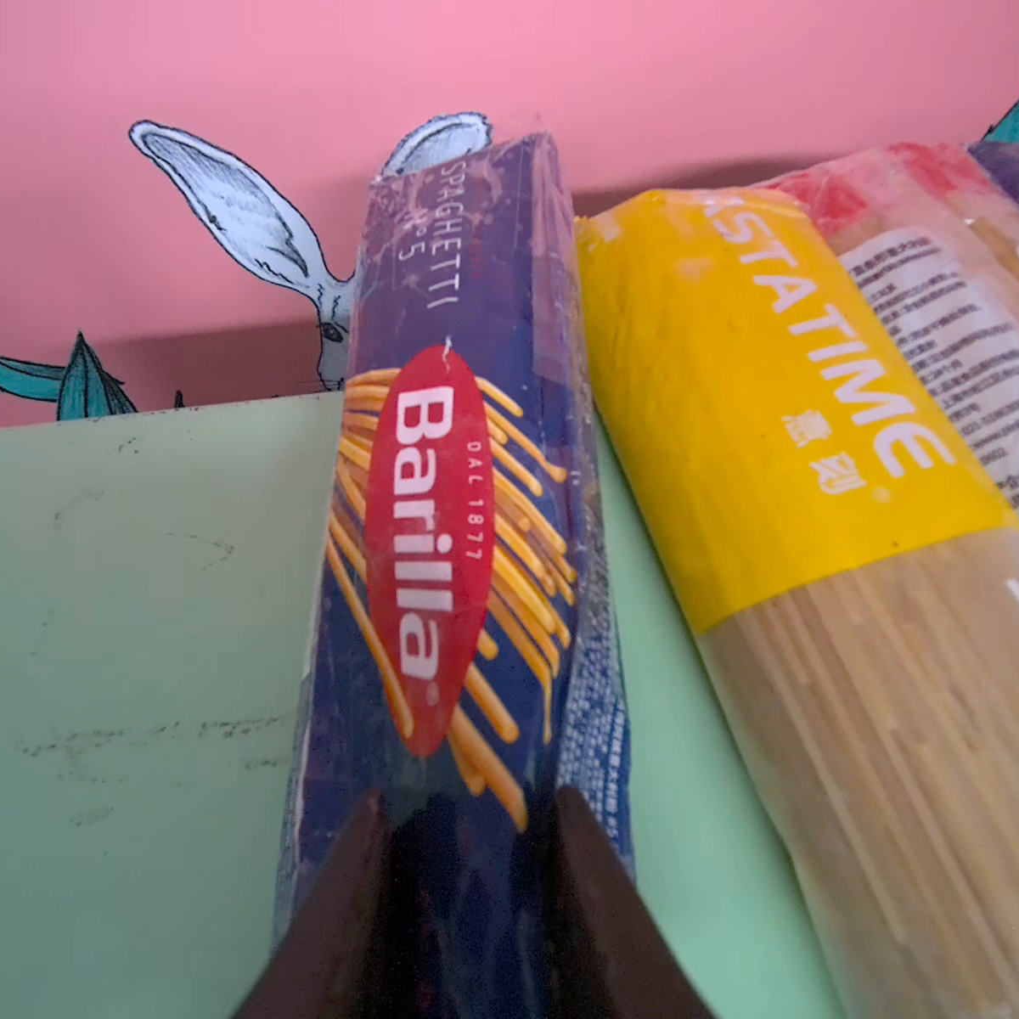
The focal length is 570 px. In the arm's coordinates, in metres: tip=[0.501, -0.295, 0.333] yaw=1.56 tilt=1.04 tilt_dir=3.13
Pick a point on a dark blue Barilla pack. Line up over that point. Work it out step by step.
Dark blue Barilla pack: pixel (444, 545)
Where the gripper would land: (461, 823)
Gap right in the picture ≈ -0.003 m
Gap up in the picture ≈ 0.040 m
Picture right, in the arm's axes = (cos(yaw), sin(yaw)) = (cos(1.56), sin(1.56)) = (0.011, 1.000)
Picture up, in the arm's axes = (-sin(yaw), cos(yaw)) = (-1.000, 0.011)
Move = gap right * picture right + gap up * picture up = -0.003 * (0.011, 1.000) + 0.040 * (-1.000, 0.011) = (-0.040, -0.003) m
Goal = tip + move = (0.501, -0.295) + (-0.040, -0.003) = (0.461, -0.298) m
Distance to move = sqrt((-0.040)^2 + (-0.003)^2) = 0.040 m
Lined up already (within 0.02 m)? 0.040 >= 0.02, so no
